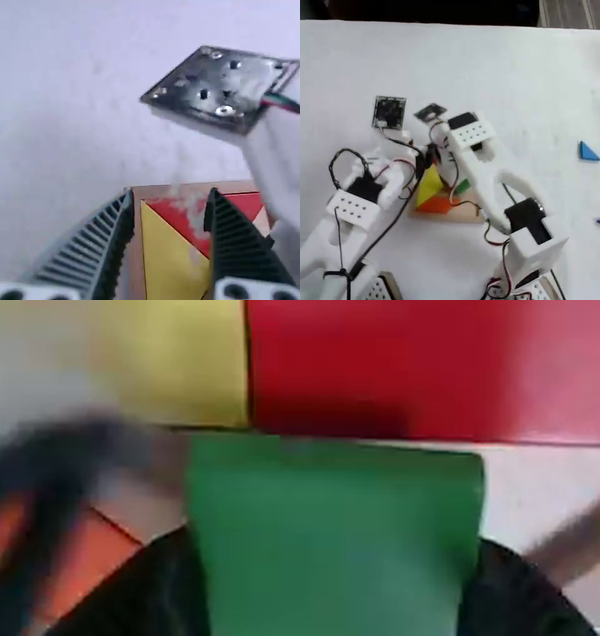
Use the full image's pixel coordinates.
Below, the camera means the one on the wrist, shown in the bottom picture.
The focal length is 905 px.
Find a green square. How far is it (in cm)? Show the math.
Position in the image: (325, 604)
Edges: (191, 558), (468, 582)
Size in the image = √((468 − 191)² + (582 − 558)²) = 278 px
Actual size ≈ 3.4 cm
Depth = focal length × actual size / size in the image = 905 × 3.4 / 278 = 11.1 cm
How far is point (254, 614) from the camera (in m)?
0.12
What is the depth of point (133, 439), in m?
0.12
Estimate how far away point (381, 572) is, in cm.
11.1
